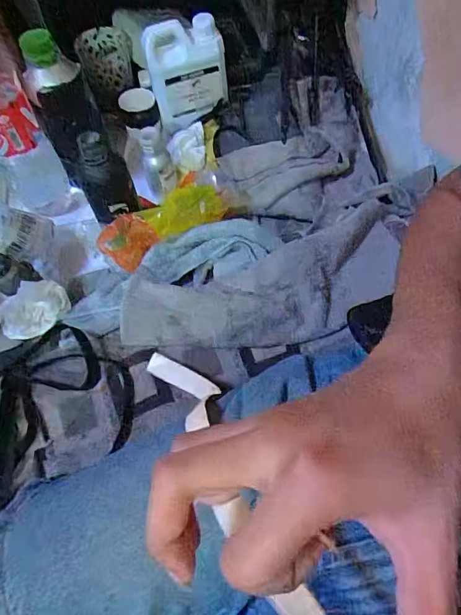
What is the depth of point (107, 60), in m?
0.766
